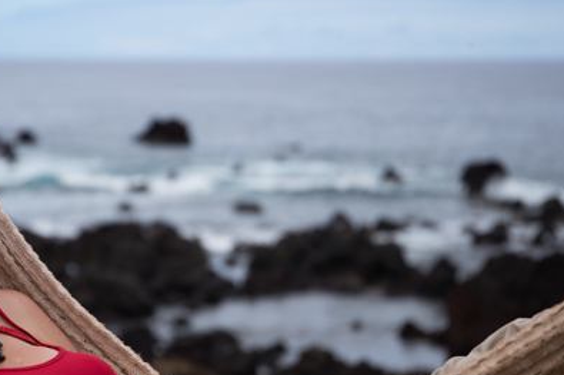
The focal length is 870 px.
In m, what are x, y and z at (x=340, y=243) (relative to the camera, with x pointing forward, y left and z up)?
(12.67, -0.83, -0.81)

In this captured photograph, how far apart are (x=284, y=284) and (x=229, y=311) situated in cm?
137

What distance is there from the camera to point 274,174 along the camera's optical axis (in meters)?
23.0

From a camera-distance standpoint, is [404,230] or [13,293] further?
[404,230]

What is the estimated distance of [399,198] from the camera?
19744 millimetres

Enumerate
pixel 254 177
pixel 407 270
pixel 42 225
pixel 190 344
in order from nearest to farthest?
1. pixel 190 344
2. pixel 407 270
3. pixel 42 225
4. pixel 254 177

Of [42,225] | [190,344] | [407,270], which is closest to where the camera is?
[190,344]

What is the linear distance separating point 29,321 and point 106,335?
0.20 meters

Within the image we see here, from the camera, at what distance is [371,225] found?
1642cm

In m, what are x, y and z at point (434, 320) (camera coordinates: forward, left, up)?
(10.74, -1.84, -1.61)

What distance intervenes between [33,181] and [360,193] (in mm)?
8009

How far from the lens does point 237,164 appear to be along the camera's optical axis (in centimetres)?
2435

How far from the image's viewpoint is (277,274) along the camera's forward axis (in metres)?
12.2

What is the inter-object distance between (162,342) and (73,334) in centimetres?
754

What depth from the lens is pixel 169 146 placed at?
2808 cm

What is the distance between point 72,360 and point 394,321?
9380mm

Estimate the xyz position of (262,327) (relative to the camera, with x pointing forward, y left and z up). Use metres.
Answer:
(10.41, 0.24, -1.68)

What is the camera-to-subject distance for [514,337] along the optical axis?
1203 mm

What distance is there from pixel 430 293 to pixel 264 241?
4100 millimetres

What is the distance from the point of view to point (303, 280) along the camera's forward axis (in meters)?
12.2

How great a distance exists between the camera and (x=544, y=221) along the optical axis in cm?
1690

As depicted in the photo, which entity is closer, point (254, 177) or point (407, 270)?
point (407, 270)

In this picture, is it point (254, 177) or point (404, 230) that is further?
point (254, 177)
